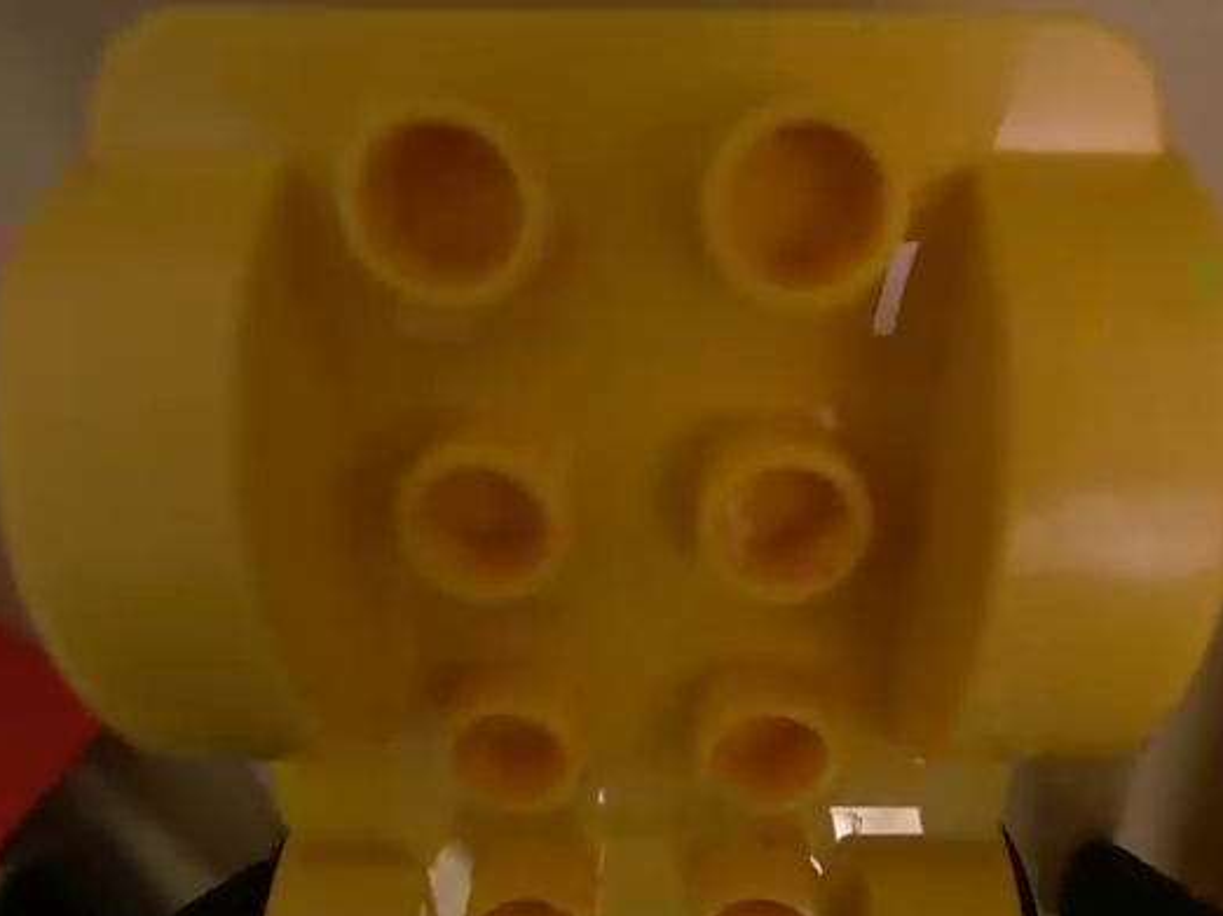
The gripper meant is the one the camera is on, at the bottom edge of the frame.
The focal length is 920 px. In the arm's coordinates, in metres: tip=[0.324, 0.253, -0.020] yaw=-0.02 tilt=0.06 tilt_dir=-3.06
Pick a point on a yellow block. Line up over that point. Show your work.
Yellow block: pixel (636, 352)
Spot straight below the gripper: (687, 902)
Error right in the image ≈ -0.002 m
Error up in the image ≈ 0.061 m
Image right, in the arm's axes = (cos(yaw), sin(yaw)) = (cos(-0.02), sin(-0.02)) = (1.000, -0.020)
Image up, in the arm's axes = (-sin(yaw), cos(yaw)) = (0.020, 1.000)
Move = error right × image right + error up × image up = -0.002 × (1.000, -0.020) + 0.061 × (0.020, 1.000) = (-0.001, 0.061) m
Target = tip + move = (0.324, 0.253) + (-0.001, 0.061) = (0.323, 0.314) m
Distance to move = √((-0.001)² + 0.061²) = 0.061 m
Lined up already (within 0.02 m)? 0.061 ≥ 0.02, so no
